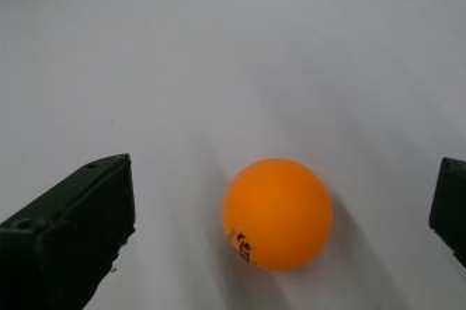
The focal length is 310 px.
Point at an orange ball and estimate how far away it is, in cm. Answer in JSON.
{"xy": [277, 212], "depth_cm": 9.9}
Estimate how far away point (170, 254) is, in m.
0.132
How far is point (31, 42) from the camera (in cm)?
20.1
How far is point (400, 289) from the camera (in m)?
0.117
